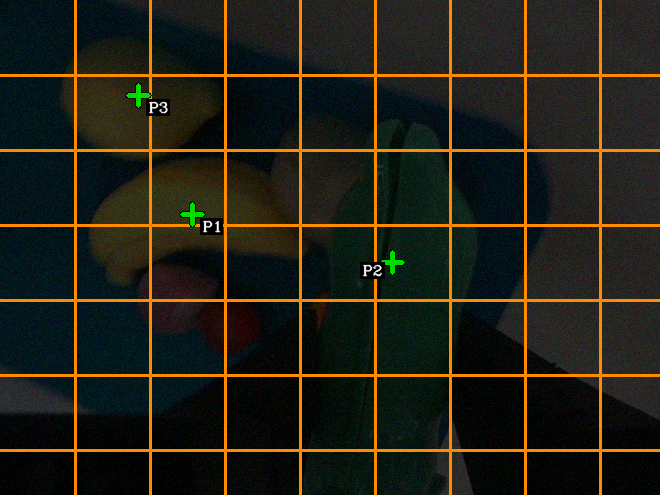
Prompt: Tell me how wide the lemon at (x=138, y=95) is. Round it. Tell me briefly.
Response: 5 cm

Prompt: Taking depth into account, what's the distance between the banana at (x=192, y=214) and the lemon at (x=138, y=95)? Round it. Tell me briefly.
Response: That's roughly 4 cm.

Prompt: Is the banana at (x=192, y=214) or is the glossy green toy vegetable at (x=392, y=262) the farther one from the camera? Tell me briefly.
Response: The banana is the farther one.

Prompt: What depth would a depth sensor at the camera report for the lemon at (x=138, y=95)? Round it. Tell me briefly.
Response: Looks like 15 cm.

